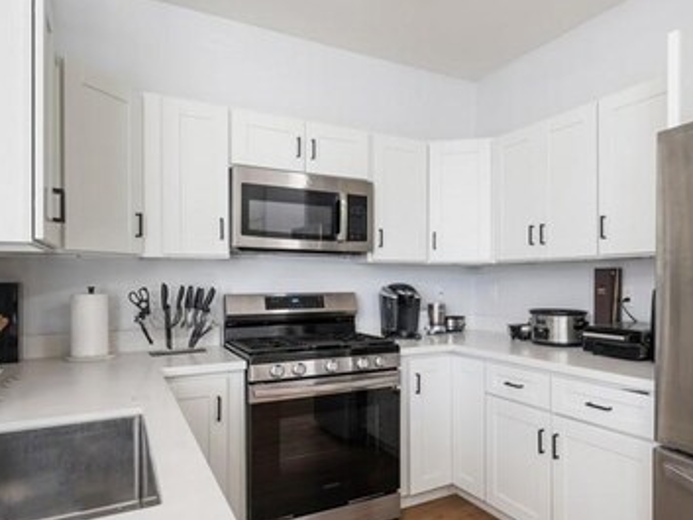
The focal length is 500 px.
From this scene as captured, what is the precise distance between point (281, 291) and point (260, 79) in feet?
4.18

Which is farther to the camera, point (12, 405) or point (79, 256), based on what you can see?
point (79, 256)

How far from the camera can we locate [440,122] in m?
3.76

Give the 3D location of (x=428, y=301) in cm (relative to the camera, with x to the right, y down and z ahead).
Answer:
(62, 30, 354)

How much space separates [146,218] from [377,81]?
1.81 m

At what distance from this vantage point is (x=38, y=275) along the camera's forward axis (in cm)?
271

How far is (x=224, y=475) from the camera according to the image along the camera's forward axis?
92.9 inches

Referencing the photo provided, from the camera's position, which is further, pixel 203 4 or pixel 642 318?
pixel 203 4

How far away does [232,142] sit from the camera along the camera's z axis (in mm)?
2784

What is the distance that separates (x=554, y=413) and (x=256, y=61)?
2.60 metres

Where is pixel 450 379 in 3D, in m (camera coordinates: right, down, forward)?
(0.62, 0.69, 2.81)

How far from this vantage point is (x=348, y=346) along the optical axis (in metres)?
2.61

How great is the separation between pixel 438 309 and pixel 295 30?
1.96 meters

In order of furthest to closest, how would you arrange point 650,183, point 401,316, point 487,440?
point 401,316
point 487,440
point 650,183

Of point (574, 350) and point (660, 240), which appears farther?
point (574, 350)

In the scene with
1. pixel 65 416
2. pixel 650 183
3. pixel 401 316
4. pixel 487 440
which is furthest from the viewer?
pixel 401 316

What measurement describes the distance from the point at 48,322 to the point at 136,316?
0.37 metres

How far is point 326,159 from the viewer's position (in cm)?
297

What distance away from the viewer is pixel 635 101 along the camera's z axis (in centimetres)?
219

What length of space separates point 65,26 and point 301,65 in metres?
1.20

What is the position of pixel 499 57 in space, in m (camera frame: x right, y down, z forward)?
(1.08, -1.39, 3.43)

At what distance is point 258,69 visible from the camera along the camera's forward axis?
3.21 meters

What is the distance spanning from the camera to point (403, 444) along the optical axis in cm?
272
